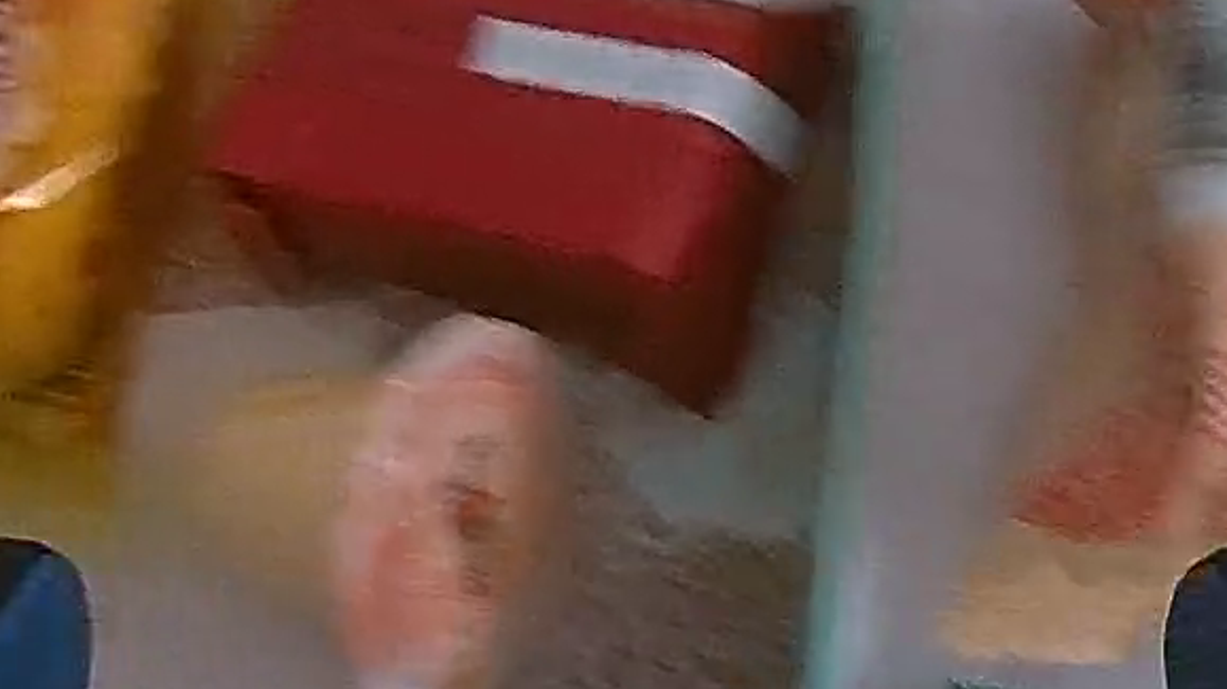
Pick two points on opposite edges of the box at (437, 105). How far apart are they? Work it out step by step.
Real span ≈ 7.4 cm
Edges: (244, 44), (783, 216)
Apparent span = √((783 - 244)² + (216 - 44)²) = 566 px
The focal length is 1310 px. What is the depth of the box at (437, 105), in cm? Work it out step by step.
Distance from the camera = focal length · real span / apparent span = 1310 · 7.4 / 566 = 17.1 cm
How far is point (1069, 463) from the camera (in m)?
0.139
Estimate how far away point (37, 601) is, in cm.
9.1
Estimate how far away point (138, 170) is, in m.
0.172
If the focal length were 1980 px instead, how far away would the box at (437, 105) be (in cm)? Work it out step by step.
Distance from the camera = focal length · real span / apparent span = 1980 · 7.4 / 566 = 25.9 cm
